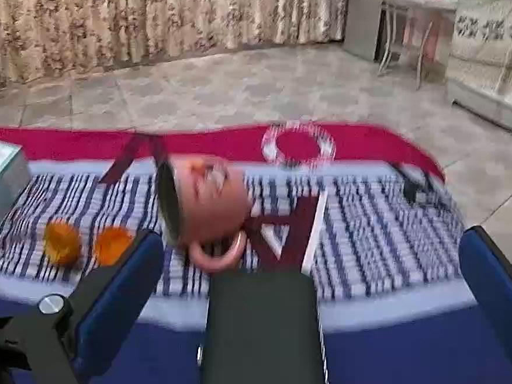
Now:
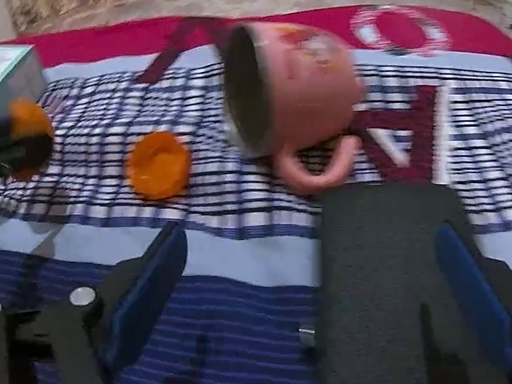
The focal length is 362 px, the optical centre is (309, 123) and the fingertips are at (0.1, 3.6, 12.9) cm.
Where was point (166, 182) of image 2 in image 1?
[119, 258]
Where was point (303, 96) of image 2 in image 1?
[205, 211]
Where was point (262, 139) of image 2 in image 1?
[179, 236]
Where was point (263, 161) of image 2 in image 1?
[183, 247]
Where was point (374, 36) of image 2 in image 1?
[275, 152]
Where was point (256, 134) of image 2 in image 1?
[176, 232]
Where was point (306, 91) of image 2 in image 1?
[207, 207]
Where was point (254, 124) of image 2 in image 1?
[177, 224]
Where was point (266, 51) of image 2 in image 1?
[181, 182]
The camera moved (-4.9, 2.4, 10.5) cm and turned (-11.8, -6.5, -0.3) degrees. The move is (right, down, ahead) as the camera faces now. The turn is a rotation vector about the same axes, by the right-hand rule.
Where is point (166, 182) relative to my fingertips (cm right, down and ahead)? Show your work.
In image 1: (119, 258)
Lens distortion: too large to triangulate
Estimated depth ≈ 19.6 cm
Right of the camera ≈ -8.3 cm
Down from the camera ≈ 3.4 cm
Offset = (right, down, depth) − fingertips = (-8.3, 3.4, 19.6) − (0.1, 3.6, 12.9) = (-8.4, -0.2, 6.7) cm
Is that point where the fingertips would close? no
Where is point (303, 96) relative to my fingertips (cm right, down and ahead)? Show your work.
In image 1: (205, 211)
Lens distortion: too large to triangulate
Estimated depth ≈ 18.6 cm
Right of the camera = (x − centre x) × depth ÷ focal length = (303 − 309) × 18.6 ÷ 362 = -0.3 cm
Down from the camera = (y − centre y) × depth ÷ focal length = (96 − 123) × 18.6 ÷ 362 = -1.4 cm
Offset = (right, down, depth) − fingertips = (-0.3, -1.4, 18.6) − (0.1, 3.6, 12.9) = (-0.4, -5.0, 5.7) cm
Is that point where the fingertips would close? no
